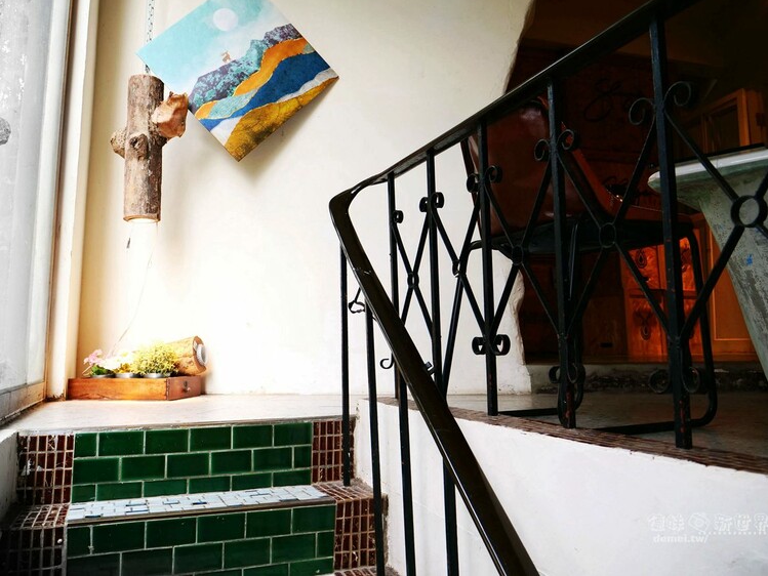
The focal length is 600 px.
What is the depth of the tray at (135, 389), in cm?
230.0
